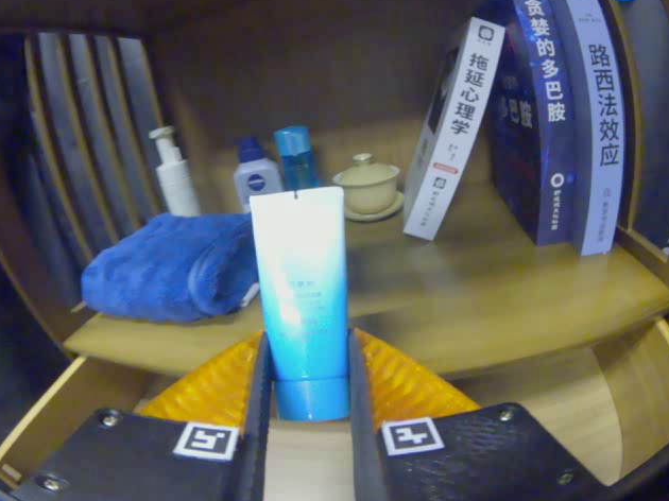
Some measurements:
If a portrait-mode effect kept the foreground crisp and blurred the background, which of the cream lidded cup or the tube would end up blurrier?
the cream lidded cup
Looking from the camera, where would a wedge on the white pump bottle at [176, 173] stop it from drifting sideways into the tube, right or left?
right
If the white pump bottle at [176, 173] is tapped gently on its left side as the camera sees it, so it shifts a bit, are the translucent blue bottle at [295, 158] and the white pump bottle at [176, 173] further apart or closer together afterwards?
closer together
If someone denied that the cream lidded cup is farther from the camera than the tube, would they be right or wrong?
wrong
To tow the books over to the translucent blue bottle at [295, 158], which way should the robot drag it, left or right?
left
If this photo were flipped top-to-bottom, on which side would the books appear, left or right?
right
